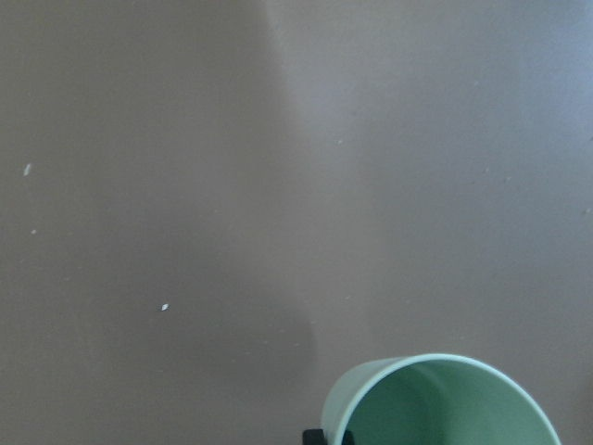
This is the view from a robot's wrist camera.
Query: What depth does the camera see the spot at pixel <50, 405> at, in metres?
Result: Roughly 0.227 metres
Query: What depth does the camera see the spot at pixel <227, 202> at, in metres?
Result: Roughly 0.264 metres
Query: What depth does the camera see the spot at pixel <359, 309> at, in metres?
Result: Roughly 0.266 metres
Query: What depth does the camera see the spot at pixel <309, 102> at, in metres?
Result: Roughly 0.285 metres
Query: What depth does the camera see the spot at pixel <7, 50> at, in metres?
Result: Roughly 0.257 metres
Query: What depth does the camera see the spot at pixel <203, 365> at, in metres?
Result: Roughly 0.244 metres
